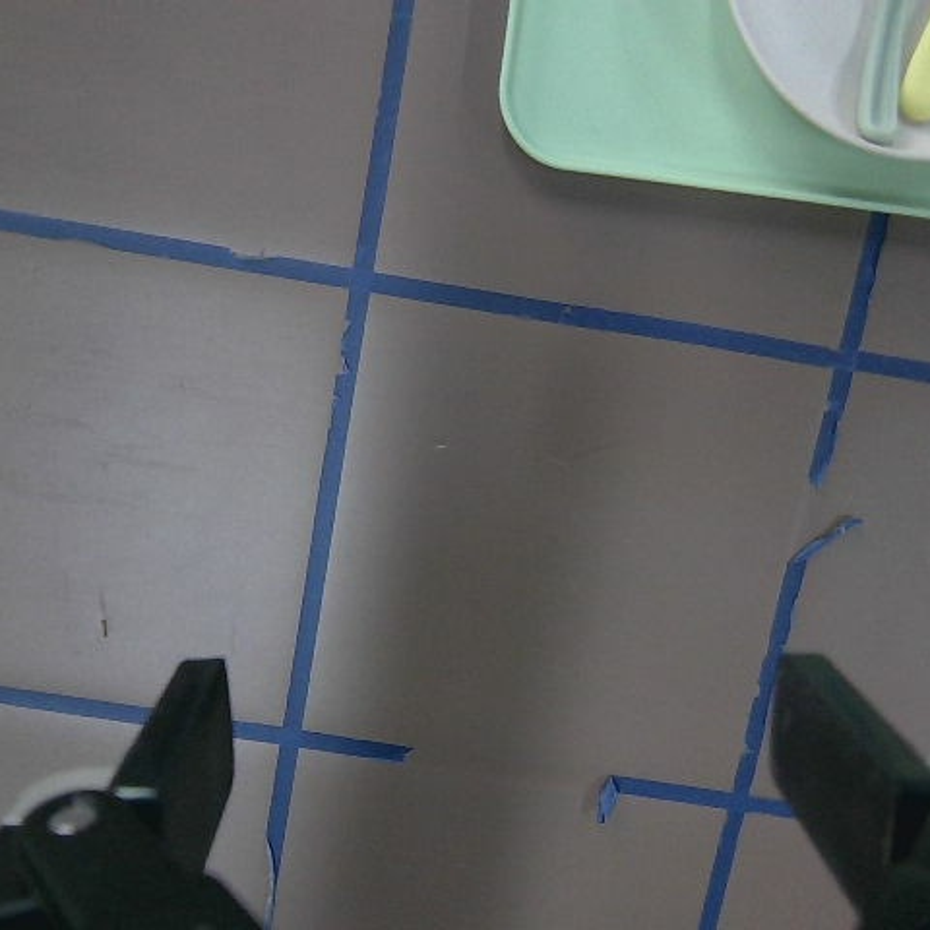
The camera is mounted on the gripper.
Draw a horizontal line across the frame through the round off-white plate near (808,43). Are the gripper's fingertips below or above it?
Below.
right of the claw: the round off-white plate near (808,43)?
Yes.
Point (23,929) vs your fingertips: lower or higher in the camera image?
Lower.
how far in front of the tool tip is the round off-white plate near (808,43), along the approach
0.299 metres.
